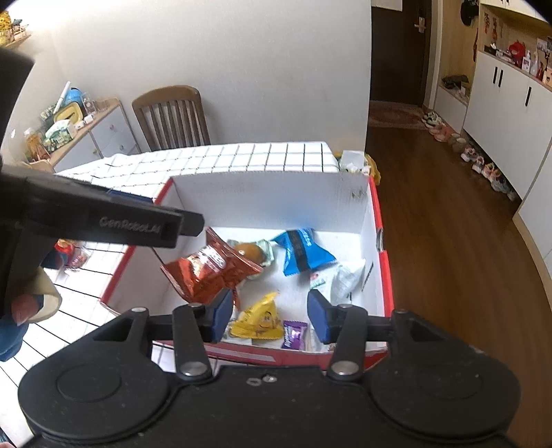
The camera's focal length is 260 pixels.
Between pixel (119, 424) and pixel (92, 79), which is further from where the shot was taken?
Pixel (92, 79)
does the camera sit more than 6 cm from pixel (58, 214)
Yes
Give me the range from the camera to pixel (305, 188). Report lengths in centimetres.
32 cm
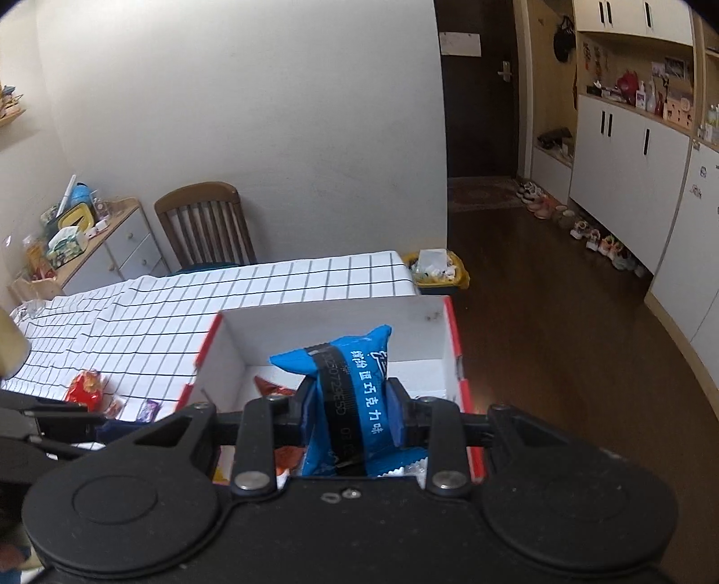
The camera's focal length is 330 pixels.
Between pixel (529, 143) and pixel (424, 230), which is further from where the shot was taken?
Pixel (529, 143)
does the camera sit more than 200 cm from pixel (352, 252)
No
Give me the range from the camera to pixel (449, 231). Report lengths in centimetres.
205 cm
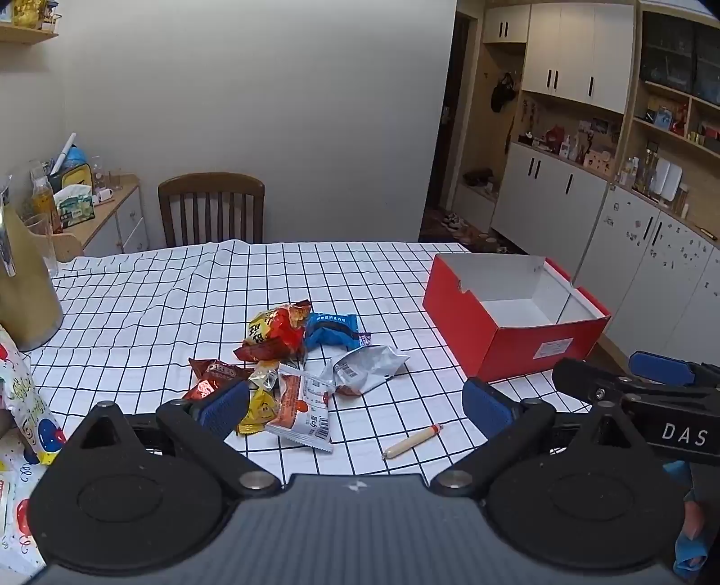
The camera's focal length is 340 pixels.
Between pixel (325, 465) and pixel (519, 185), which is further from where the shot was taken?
Pixel (519, 185)
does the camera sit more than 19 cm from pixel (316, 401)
Yes
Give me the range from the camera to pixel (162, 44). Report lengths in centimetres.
78 cm
